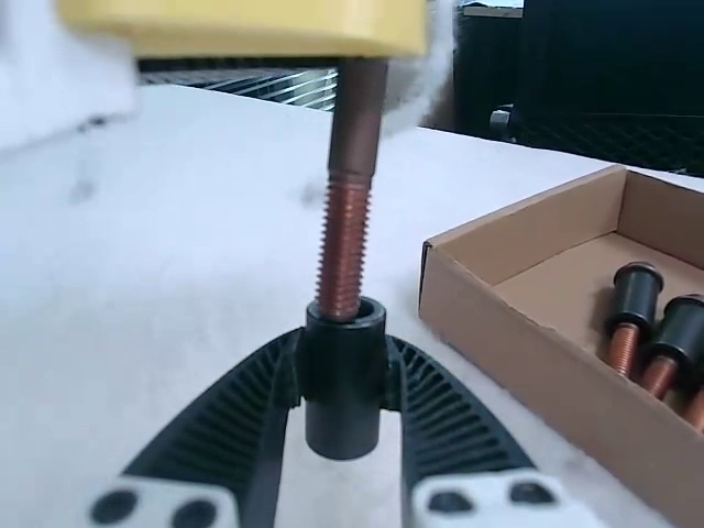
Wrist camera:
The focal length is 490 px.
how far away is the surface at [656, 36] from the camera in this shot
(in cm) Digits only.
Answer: 62.9
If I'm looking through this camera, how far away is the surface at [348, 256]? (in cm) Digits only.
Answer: 11.3
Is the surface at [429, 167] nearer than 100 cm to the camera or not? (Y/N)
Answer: Y
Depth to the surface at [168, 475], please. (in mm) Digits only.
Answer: 79
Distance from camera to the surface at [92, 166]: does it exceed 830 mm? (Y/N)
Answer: N
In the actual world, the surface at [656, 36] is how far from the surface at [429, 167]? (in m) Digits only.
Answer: 0.433
